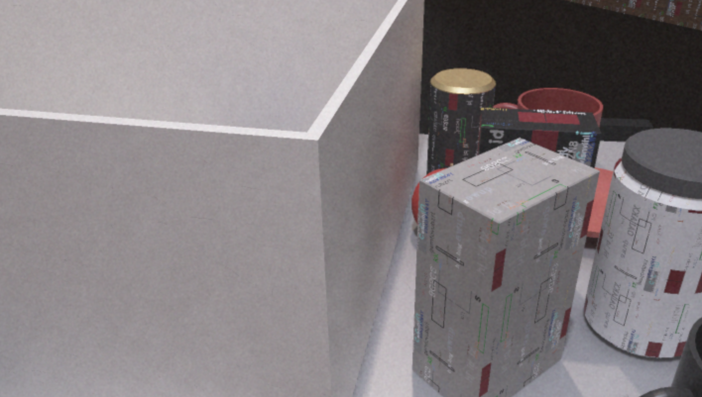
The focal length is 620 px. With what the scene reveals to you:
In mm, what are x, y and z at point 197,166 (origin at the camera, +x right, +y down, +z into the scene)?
(-74, -15, 304)

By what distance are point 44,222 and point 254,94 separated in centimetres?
40.2

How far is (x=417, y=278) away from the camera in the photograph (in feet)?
1.34

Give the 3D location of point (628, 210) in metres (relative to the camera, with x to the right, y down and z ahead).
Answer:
(0.188, 0.008, 0.416)

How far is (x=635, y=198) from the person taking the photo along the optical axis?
0.41 metres

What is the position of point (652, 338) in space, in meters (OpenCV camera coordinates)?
(0.218, 0.101, 0.442)

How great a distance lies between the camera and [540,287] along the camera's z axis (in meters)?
0.39

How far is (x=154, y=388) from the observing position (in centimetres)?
39.9

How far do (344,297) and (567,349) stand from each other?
199 mm

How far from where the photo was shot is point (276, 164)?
0.961 feet

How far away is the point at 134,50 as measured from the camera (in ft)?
2.38

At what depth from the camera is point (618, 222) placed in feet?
1.40

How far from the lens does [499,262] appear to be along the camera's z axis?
1.134 feet

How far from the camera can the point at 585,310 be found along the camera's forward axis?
0.49 m

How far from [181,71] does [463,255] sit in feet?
1.59

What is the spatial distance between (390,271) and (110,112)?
43.6cm
